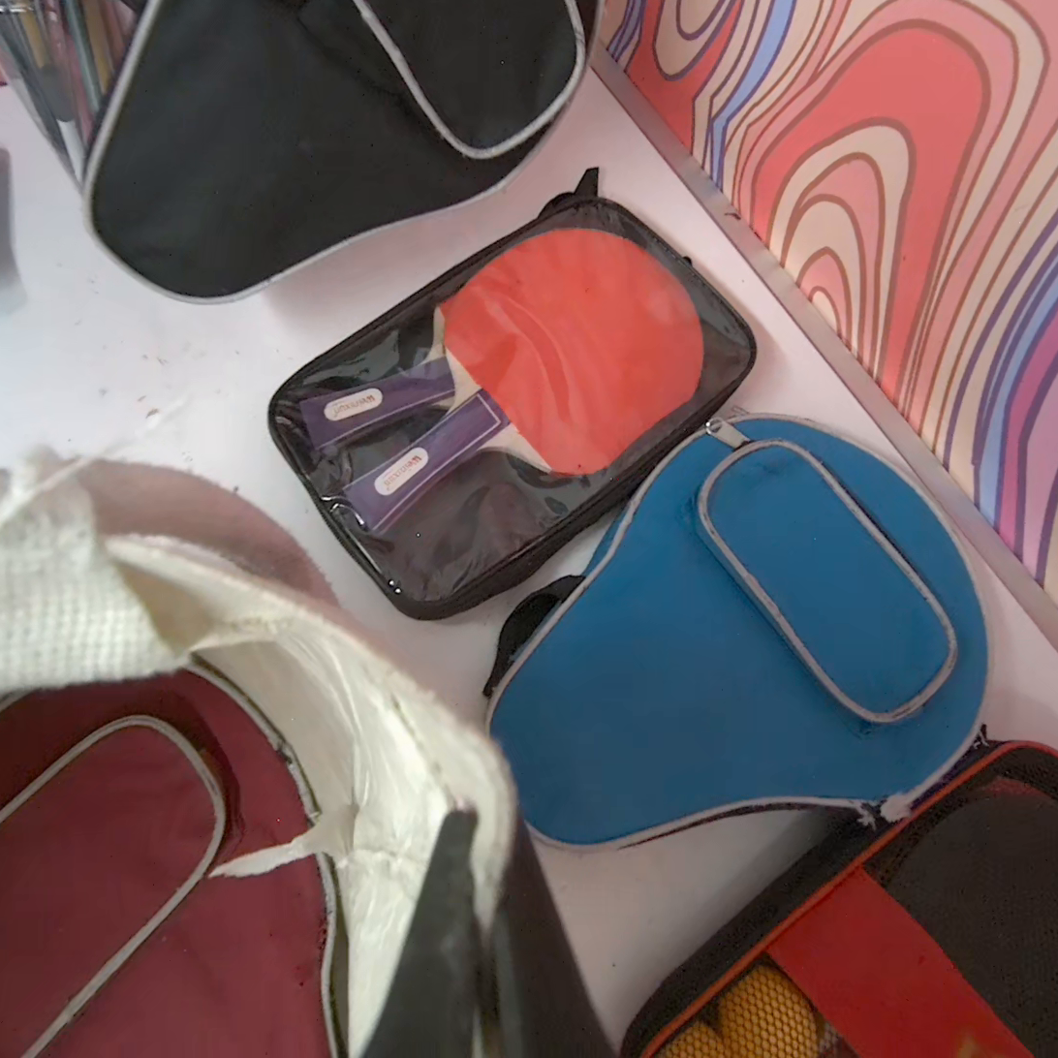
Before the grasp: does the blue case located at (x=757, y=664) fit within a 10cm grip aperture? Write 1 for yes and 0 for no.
0
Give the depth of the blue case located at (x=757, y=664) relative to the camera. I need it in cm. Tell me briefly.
In this image, the depth of the blue case located at (x=757, y=664) is roughly 34.3cm.
